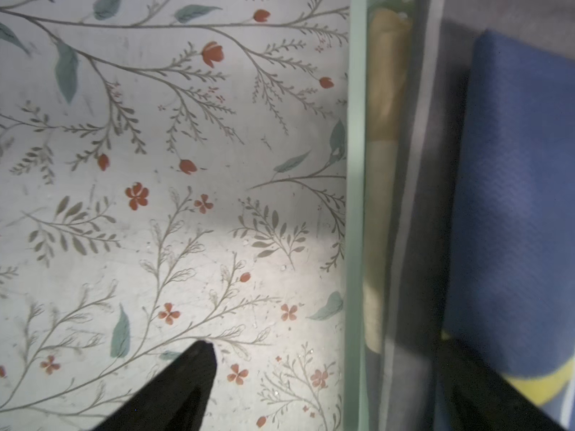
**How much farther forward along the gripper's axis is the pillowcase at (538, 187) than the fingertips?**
0.9 centimetres

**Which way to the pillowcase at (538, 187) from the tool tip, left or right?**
right

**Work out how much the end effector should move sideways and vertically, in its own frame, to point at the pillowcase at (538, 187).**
right: 6.7 centimetres, then up: 6.1 centimetres

